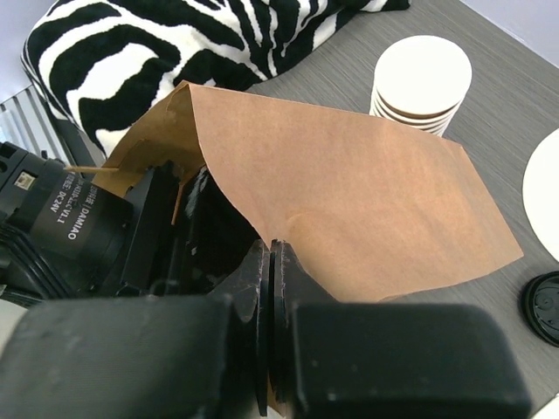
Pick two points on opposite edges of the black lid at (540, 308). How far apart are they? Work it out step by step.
Physical size ≈ 7.1 cm
Edge pixels: (540, 276), (540, 336)
Size in the image = 336 − 276 = 60 px
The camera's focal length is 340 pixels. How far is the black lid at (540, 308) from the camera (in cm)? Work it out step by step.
Depth = focal length × physical size ÷ size in the image = 340 × 7.1 ÷ 60 = 40.2 cm
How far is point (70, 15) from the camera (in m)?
0.510
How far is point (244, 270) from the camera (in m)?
0.106
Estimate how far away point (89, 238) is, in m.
0.152
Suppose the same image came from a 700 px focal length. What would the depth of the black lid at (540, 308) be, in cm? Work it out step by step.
Depth = focal length × physical size ÷ size in the image = 700 × 7.1 ÷ 60 = 82.8 cm
